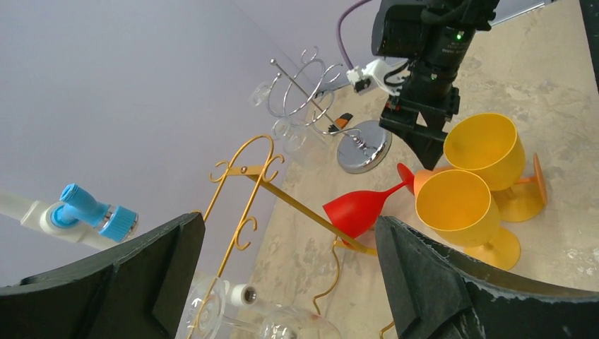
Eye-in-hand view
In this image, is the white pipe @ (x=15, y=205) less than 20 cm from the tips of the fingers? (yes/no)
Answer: No
